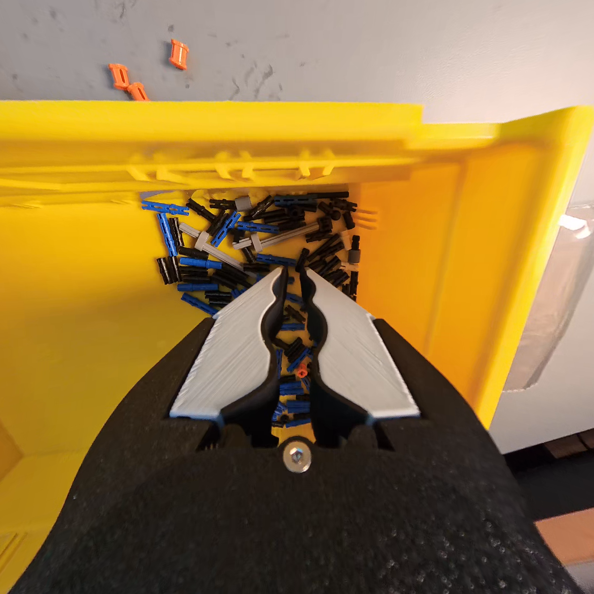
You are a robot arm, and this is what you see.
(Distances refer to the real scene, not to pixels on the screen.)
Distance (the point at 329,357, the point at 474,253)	5.4 cm
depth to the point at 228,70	11.8 cm
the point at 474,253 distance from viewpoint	7.5 cm
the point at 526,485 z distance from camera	29.1 cm
